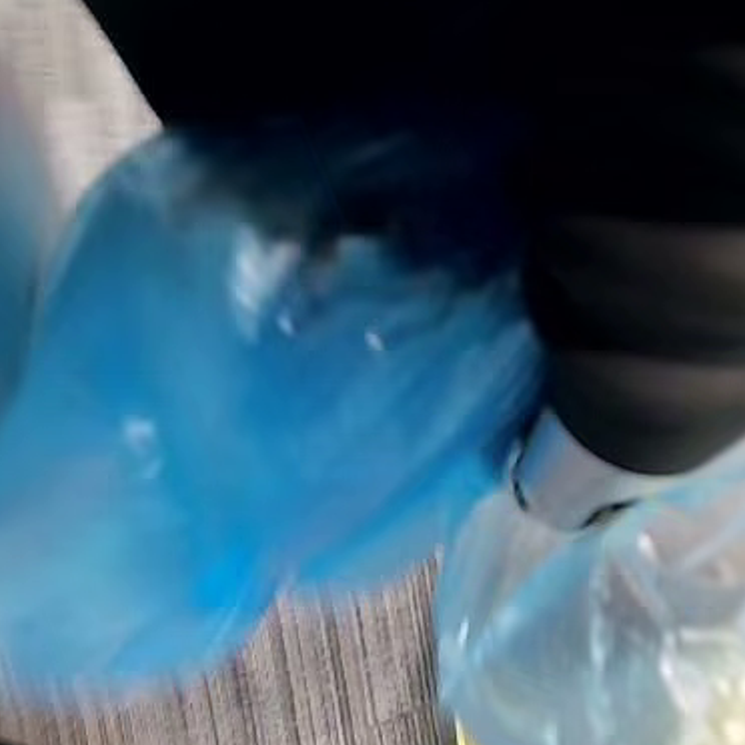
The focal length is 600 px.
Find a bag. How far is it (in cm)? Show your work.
Position in the image: (271, 425)
Opposite edges: (173, 135), (285, 590)
Apparent span = √((285 − 173)² + (590 − 135)²) = 469 px
Real span ≈ 7.5 cm
Distance = focal length × real span / apparent span = 600 × 7.5 / 469 = 9.6 cm
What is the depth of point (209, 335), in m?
0.078
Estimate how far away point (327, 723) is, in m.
0.629
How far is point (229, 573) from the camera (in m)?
0.109
